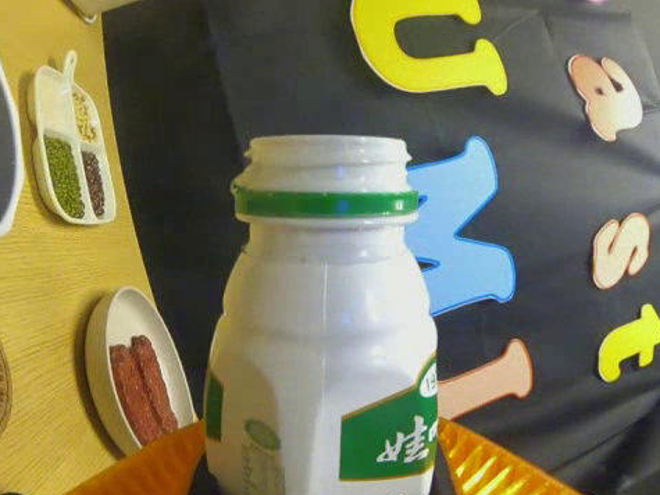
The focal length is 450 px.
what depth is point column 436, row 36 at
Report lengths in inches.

29.9 in

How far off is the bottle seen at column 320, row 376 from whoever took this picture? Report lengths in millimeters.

84 mm

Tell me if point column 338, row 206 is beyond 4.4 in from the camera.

Nope

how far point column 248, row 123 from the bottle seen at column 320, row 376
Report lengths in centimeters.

70.7 cm

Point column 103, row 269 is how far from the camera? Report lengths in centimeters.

46.8 cm

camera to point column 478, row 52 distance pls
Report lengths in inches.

30.4 in

